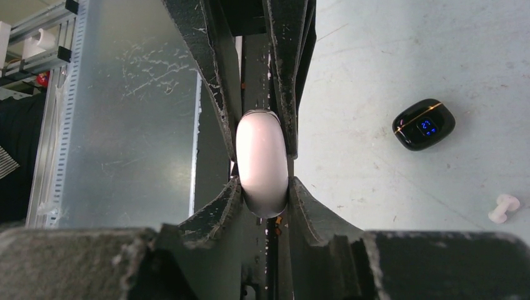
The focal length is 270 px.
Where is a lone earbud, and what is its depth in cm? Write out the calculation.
Location: (504, 207)
Edge pixels: (490, 220), (514, 196)
Span in the image = √((514 − 490)² + (220 − 196)²) = 34 px
Actual span ≈ 2.8 cm
Distance from the camera = focal length × actual span ÷ span in the image = 270 × 2.8 ÷ 34 = 22.2 cm
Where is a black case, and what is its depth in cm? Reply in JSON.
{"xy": [424, 124], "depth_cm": 26.7}
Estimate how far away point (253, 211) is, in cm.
12.7
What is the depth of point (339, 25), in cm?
34.6
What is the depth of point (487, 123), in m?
0.262
